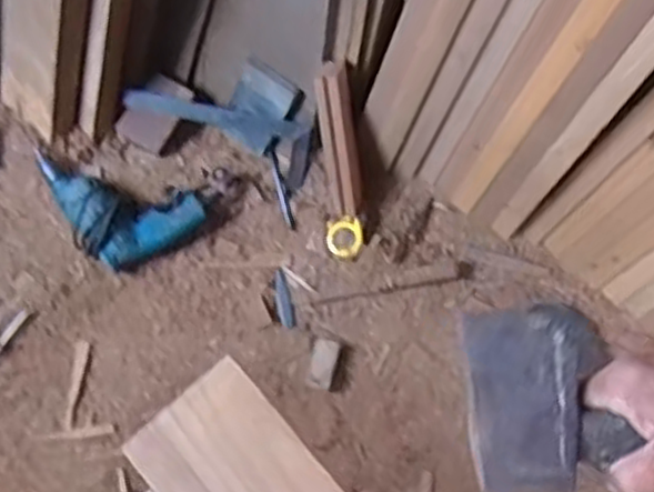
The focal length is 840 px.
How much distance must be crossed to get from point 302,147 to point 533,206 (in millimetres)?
361

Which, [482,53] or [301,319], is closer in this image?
[482,53]

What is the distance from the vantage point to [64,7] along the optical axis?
110.4 cm

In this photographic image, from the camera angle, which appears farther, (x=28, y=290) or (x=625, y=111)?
(x=28, y=290)

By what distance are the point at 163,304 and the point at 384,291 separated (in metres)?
0.34

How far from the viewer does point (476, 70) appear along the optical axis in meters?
1.05

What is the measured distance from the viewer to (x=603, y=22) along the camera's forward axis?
912 mm

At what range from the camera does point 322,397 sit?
1263 mm

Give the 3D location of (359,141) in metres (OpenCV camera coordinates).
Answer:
(0.049, -0.159, 1.268)

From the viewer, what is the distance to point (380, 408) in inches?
50.03

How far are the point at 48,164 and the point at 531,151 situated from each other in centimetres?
70.7

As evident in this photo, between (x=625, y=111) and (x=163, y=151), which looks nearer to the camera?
(x=625, y=111)

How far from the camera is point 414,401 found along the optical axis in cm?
127.7

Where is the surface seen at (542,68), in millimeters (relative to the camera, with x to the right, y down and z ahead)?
(260, -214, 1000)

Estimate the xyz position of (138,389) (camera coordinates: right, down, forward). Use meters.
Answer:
(-0.280, 0.213, 1.251)

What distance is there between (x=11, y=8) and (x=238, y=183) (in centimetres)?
40.2

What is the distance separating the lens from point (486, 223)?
128.5 cm

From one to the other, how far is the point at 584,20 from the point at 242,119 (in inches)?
21.80

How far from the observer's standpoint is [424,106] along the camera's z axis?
113.9cm

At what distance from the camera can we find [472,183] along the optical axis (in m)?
1.23

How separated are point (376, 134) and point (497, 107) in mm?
223
